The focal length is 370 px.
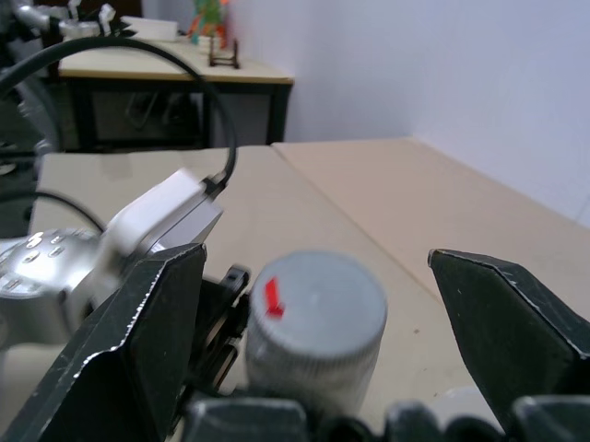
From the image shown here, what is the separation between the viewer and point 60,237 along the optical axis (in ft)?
0.66

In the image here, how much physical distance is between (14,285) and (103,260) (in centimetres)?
5.5

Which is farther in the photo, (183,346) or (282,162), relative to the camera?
(282,162)

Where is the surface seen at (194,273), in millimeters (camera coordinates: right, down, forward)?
(-24, 14, 92)

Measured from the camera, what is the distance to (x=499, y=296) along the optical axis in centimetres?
7.3

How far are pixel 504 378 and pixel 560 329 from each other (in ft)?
0.06

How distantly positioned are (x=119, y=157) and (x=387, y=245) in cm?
45.5

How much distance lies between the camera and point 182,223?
0.15 metres

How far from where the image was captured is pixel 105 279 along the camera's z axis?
173mm

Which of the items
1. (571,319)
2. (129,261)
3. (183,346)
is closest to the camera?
(571,319)

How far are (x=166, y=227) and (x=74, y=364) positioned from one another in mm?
96

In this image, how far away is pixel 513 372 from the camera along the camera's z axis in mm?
70

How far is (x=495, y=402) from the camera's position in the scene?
0.250 feet

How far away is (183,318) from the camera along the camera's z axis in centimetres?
8.3

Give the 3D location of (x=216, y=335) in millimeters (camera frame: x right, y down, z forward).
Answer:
(-39, 60, 189)

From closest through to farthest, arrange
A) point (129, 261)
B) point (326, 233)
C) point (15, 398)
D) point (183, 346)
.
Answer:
point (183, 346), point (129, 261), point (15, 398), point (326, 233)

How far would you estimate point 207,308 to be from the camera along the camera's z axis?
0.18m

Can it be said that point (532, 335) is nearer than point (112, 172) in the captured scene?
Yes

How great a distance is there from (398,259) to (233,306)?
0.992 feet

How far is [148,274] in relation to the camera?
72mm

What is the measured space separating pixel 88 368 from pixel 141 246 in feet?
0.31

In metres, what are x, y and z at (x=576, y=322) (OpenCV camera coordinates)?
(0.050, 0.018, 0.062)

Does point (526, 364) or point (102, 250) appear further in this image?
point (102, 250)
